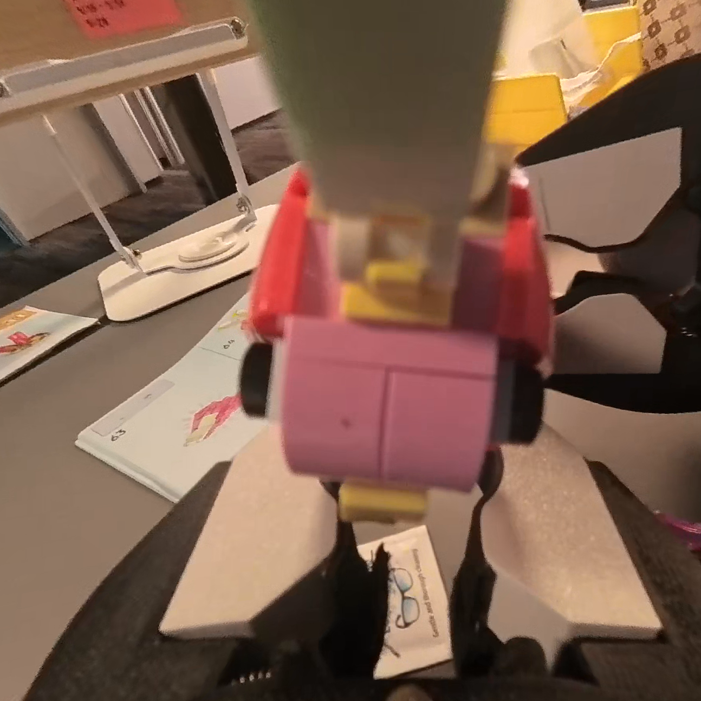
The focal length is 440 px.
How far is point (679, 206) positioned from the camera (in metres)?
0.113

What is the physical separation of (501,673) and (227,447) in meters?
0.224

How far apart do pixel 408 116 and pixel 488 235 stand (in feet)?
0.080

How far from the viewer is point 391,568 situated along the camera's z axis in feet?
0.547

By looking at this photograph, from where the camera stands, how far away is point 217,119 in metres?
0.493

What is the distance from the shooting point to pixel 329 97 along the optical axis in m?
0.040

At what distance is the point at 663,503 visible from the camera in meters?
0.156

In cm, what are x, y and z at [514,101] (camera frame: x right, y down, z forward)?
(14.1, -20.4, 38.5)

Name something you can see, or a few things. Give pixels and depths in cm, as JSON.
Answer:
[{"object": "white stand", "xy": [175, 273], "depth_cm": 48.3}, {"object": "white wipe packet", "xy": [409, 605], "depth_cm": 15.3}, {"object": "open instruction booklet", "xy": [147, 430], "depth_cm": 28.6}, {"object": "brick-built model", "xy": [389, 374], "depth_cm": 5.4}]

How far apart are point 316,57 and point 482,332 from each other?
0.113 feet

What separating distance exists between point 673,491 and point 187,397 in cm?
28.1

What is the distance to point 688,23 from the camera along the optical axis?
46.8 cm

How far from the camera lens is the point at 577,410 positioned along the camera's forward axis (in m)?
0.209

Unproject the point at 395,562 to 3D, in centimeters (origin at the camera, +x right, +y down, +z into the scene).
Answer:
(1.9, 8.8, 16.8)

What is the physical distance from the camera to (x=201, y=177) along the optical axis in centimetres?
307.7
